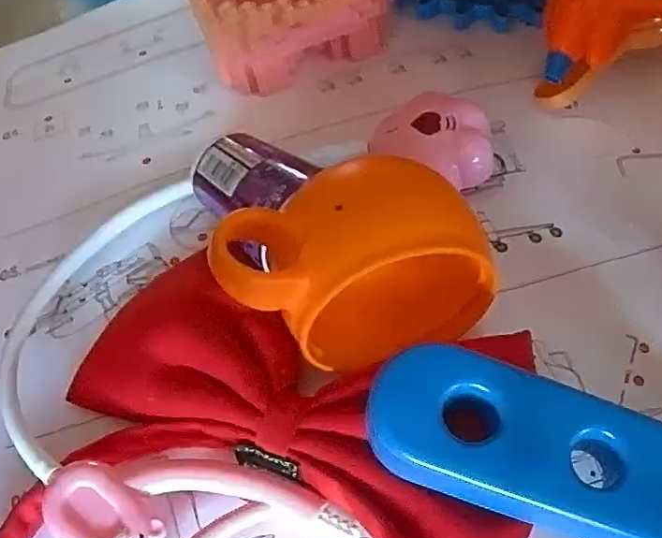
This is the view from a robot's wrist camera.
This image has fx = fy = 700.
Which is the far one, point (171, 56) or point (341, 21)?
point (171, 56)
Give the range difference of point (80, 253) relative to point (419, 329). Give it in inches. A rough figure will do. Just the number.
3
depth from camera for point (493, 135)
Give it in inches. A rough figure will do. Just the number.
11
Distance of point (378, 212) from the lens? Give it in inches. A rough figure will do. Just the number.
7
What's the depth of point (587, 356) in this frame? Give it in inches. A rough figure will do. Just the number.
9
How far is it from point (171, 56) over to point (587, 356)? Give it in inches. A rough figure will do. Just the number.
10
